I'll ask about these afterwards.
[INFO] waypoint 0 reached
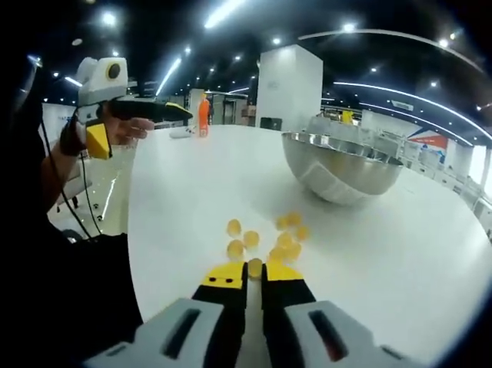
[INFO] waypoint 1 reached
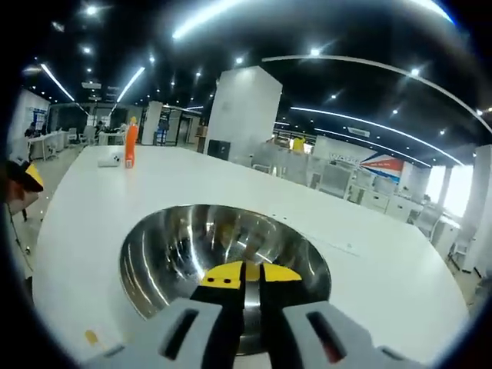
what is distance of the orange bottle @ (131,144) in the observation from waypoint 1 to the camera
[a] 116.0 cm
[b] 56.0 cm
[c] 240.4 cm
b
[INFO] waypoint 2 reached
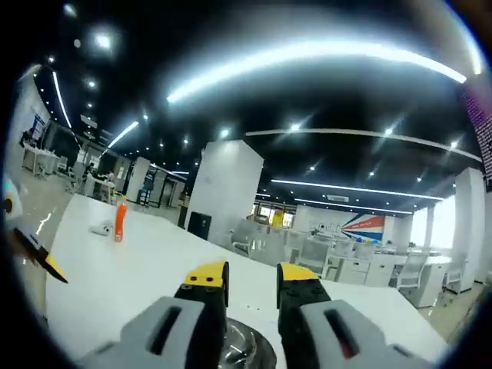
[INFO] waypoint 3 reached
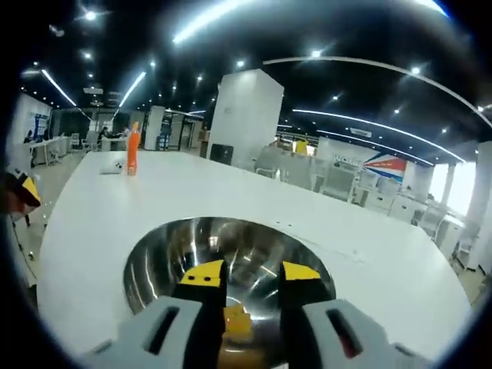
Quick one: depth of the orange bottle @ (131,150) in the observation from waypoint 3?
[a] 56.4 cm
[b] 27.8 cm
a
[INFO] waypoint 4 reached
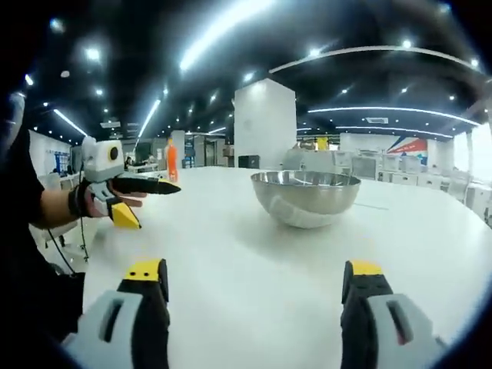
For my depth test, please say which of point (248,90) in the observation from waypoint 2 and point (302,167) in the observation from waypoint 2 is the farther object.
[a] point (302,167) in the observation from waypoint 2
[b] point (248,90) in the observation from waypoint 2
a
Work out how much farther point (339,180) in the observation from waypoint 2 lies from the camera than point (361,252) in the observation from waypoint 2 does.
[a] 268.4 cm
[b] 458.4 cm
a
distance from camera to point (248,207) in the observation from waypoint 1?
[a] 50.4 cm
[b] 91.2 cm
a
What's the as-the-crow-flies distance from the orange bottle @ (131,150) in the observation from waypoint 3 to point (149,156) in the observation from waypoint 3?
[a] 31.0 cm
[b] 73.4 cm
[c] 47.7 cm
b
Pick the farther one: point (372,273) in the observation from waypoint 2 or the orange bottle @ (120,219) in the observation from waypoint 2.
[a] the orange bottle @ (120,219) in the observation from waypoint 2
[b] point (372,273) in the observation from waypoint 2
b
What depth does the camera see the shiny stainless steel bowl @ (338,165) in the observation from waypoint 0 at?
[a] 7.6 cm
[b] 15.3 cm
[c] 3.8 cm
b
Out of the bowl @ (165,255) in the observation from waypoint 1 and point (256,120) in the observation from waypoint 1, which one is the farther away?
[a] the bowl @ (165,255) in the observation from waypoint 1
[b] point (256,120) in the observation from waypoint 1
b
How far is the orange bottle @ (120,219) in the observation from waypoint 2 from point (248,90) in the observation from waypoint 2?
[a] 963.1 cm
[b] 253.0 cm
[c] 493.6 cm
b
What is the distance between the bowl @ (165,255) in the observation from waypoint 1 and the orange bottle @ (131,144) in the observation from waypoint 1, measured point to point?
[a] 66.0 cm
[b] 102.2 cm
a
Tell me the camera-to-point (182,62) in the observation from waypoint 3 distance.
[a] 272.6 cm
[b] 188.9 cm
a
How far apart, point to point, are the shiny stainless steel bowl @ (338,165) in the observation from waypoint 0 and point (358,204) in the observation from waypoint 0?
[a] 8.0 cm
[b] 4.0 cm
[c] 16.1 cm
c
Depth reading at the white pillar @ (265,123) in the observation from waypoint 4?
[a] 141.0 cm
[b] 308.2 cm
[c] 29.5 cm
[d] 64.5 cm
b
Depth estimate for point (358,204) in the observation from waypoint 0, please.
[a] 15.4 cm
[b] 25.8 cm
b
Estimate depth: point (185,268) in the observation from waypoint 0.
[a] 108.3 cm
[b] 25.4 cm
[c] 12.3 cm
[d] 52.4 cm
c
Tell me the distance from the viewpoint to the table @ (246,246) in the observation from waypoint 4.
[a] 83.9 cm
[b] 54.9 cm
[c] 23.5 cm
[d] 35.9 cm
c
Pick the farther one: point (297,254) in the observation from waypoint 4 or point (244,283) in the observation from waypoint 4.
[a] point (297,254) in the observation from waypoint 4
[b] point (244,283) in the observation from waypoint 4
a
